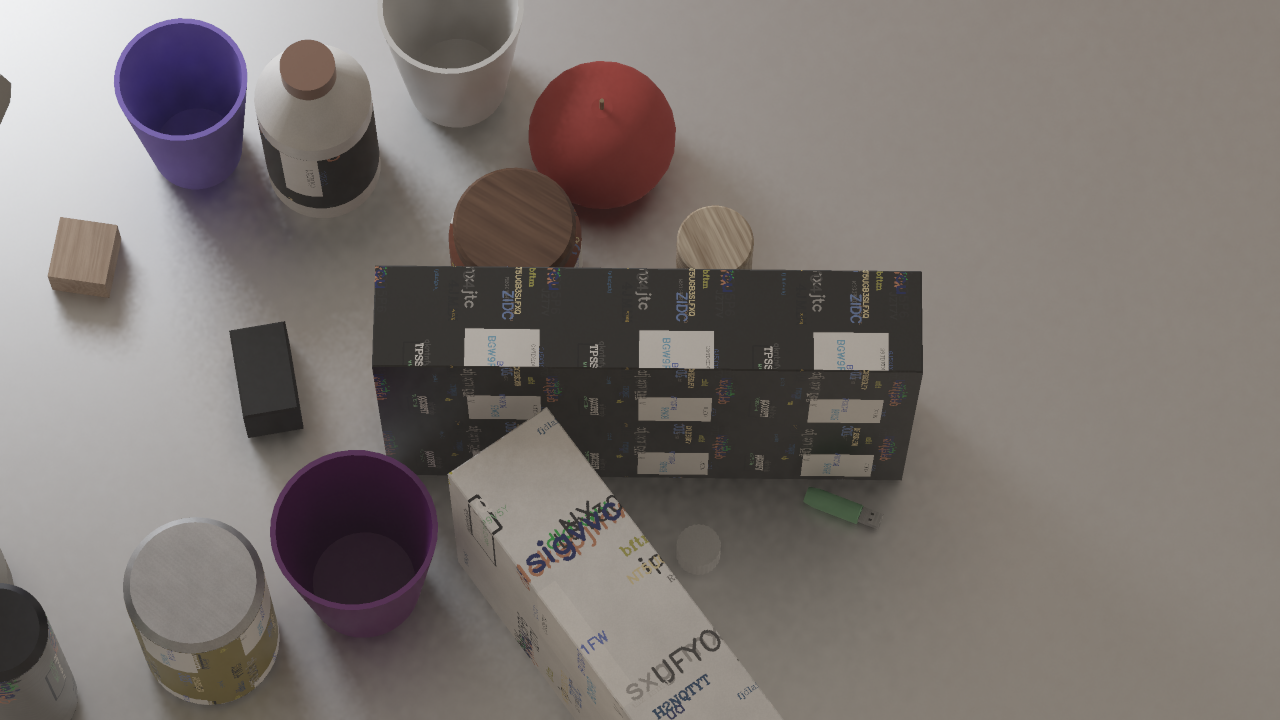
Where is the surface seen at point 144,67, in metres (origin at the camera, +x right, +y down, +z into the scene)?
(-0.275, -0.162, 2.355)

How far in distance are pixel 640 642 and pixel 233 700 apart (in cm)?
26.5

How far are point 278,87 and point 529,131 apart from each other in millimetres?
153

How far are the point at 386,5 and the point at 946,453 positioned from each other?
0.397 meters

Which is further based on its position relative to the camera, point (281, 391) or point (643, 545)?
point (281, 391)

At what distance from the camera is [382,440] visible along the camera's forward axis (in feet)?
7.724

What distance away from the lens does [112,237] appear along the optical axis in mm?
2372

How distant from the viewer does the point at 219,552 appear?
2216mm

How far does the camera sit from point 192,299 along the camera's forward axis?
2382mm

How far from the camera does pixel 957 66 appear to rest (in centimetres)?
243.3

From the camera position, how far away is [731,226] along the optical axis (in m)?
2.318

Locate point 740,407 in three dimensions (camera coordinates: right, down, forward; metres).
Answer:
(0.053, 0.025, 2.235)

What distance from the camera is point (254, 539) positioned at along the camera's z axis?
2334 mm

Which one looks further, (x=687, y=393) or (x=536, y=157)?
(x=536, y=157)

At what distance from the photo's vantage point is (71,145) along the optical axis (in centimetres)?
241.4

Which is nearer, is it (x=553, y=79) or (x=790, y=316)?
(x=790, y=316)

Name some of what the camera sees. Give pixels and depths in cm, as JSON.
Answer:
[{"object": "bottle", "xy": [318, 129], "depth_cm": 230.0}, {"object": "cup", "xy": [453, 54], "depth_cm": 243.0}]

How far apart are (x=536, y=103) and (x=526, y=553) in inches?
12.31
